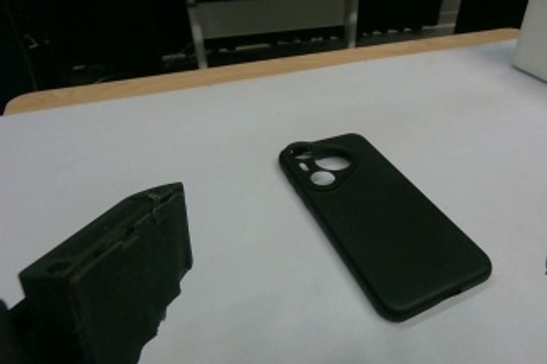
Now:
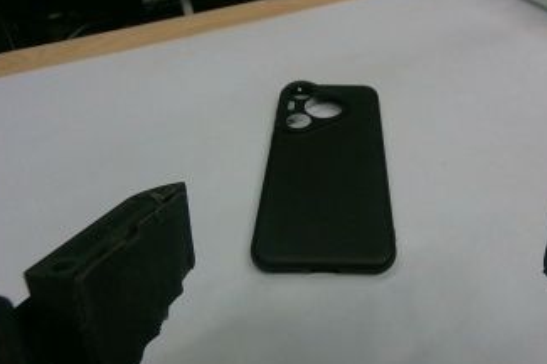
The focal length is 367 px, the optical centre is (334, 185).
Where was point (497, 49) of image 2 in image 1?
[493, 110]
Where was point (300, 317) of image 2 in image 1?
[305, 346]
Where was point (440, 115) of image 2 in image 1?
[441, 164]
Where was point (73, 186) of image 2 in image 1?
[90, 211]
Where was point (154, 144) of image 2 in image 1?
[170, 177]
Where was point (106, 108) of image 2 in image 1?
[128, 143]
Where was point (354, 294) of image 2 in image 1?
[358, 326]
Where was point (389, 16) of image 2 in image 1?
[394, 77]
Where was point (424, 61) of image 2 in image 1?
[427, 117]
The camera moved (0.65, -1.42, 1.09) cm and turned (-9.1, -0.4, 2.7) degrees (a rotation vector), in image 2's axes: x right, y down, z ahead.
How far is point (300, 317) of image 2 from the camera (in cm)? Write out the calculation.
Same point in image 1: (305, 346)
Lens distortion: small
With the camera's turn undone = (305, 346) rotated by (9.1, 0.4, -2.7) degrees = (315, 282)
Parallax in y = 282 − 317 = -35 px
Pixels from centre = 282 − 185 = 97 px
Depth = (focal length × move down − pixels from centre × move ahead) ÷ parallax = (367 × (-1.42) − 97 × 1.09) ÷ (-35) = (-521.14 − 105.73) ÷ (-35) = -626.87 ÷ (-35) = 17.9 cm
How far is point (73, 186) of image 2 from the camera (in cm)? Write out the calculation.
Same point in image 1: (90, 211)
Lens distortion: small
With the camera's turn undone = (90, 211) rotated by (9.1, 0.4, -2.7) degrees = (94, 164)
Parallax in y = 164 − 186 = -22 px
Pixels from centre = 164 − 185 = -21 px
Depth = (focal length × move down − pixels from centre × move ahead) ÷ parallax = (367 × (-1.42) − (-21) × 1.09) ÷ (-22) = (-521.14 − (-22.89)) ÷ (-22) = -498.25 ÷ (-22) = 22.6 cm
